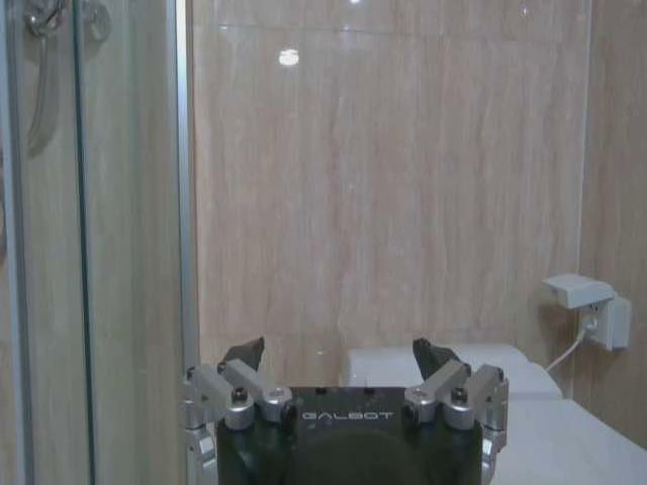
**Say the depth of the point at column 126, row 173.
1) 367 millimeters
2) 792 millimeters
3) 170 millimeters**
2

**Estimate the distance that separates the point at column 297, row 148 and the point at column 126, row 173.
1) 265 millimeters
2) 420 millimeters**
2

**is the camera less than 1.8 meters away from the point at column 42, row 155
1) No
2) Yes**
2

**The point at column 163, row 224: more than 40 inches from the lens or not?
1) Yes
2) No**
2

